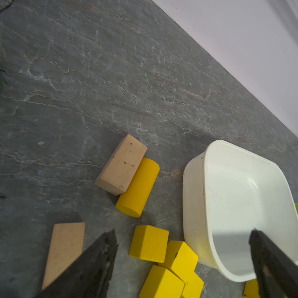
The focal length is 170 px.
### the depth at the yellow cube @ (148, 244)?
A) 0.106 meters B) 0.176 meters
B) 0.176 meters

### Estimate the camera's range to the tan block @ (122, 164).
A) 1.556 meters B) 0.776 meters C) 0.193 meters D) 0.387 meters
C) 0.193 meters

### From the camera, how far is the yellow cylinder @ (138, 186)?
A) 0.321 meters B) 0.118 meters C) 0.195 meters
C) 0.195 meters

